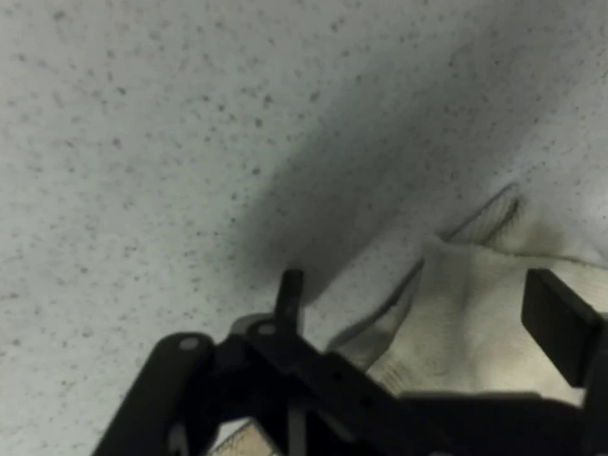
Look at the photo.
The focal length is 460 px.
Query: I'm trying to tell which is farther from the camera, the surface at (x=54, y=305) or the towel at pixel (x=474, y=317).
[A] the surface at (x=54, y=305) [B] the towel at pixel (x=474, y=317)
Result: B
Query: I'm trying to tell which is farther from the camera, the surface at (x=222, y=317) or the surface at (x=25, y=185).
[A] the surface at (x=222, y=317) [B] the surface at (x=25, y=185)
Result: A
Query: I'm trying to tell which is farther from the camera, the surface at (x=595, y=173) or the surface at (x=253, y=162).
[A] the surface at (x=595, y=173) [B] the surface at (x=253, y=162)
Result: A
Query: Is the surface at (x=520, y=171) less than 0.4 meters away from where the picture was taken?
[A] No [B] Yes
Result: B
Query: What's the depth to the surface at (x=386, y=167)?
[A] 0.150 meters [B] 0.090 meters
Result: A
